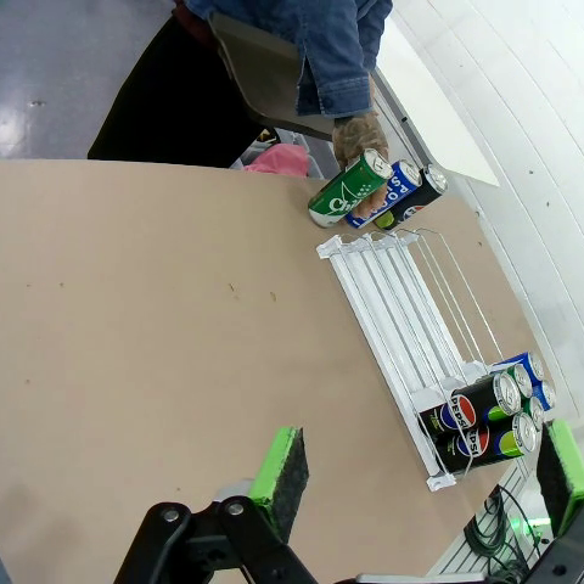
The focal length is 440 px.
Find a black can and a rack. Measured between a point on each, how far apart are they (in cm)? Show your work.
Black can: pixel (432, 189), depth ≈ 68.9 cm
Rack: pixel (404, 285), depth ≈ 72.9 cm
Gap across the image ≈ 16.0 cm
Depth gap = 72.9 - 68.9 = 4.0 cm
Distance = √(gap across the image² + depth gap²) = √(16.0² + 4.0²) = 16.5 cm
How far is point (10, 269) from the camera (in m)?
0.297
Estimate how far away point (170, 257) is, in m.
0.433
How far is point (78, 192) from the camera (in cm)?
37.6
